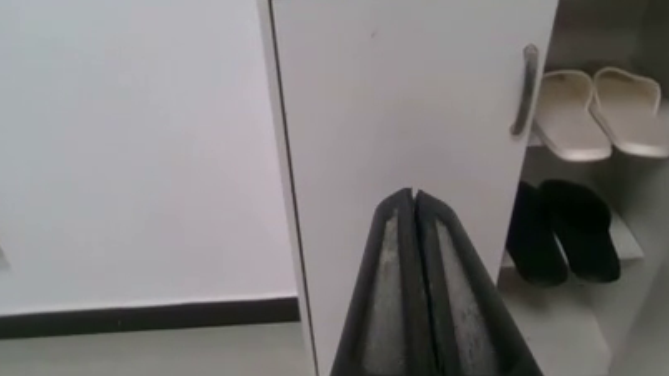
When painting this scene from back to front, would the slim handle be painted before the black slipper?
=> no
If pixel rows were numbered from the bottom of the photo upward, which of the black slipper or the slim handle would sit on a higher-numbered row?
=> the slim handle
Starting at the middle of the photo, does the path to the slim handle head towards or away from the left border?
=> away from
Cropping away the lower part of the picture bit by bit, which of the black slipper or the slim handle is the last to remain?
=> the slim handle
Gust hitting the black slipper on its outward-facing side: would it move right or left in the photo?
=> left
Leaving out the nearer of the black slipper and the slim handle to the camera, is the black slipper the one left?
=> yes
